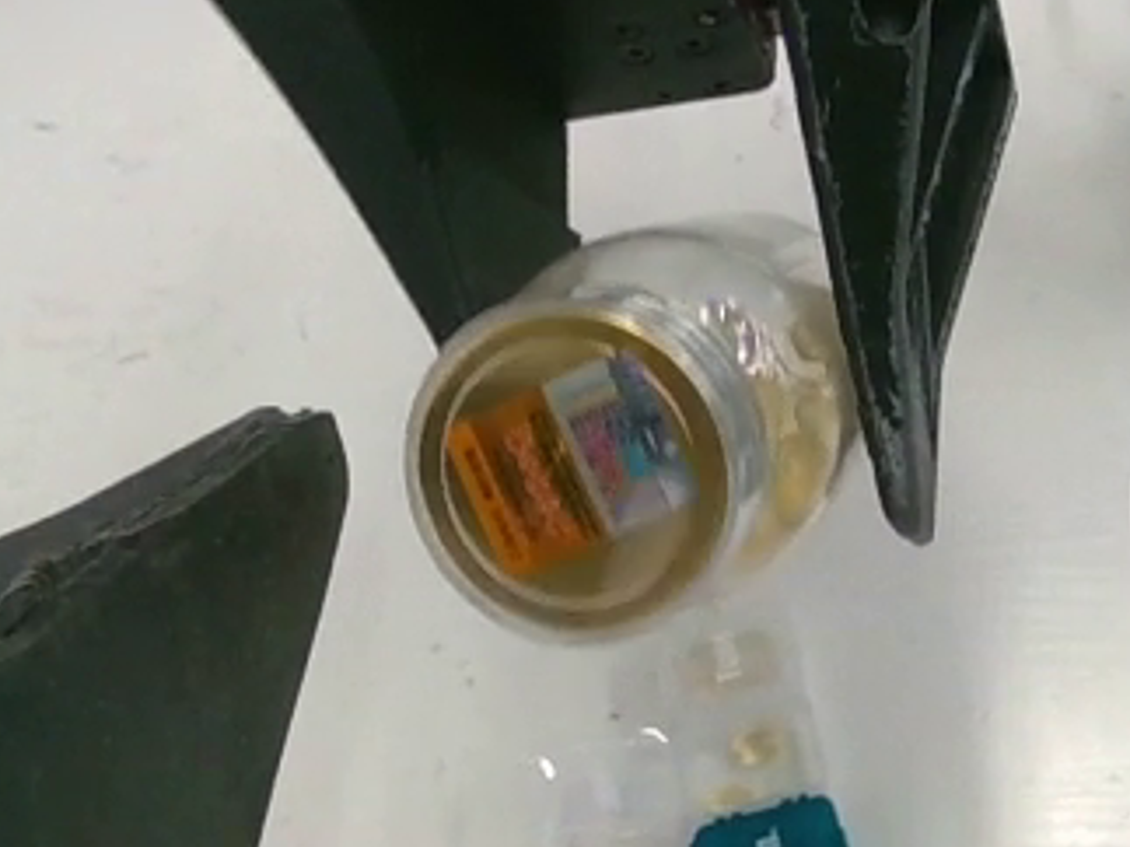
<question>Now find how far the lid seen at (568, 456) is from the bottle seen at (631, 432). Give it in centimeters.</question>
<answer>Somewhere around 0.8 cm.</answer>
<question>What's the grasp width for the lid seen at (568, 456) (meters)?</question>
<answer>0.037 m or so.</answer>
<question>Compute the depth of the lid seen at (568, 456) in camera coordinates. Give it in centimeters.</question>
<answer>Somewhere near 15.1 cm.</answer>
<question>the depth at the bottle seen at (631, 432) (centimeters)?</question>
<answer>That's 15.0 cm.</answer>
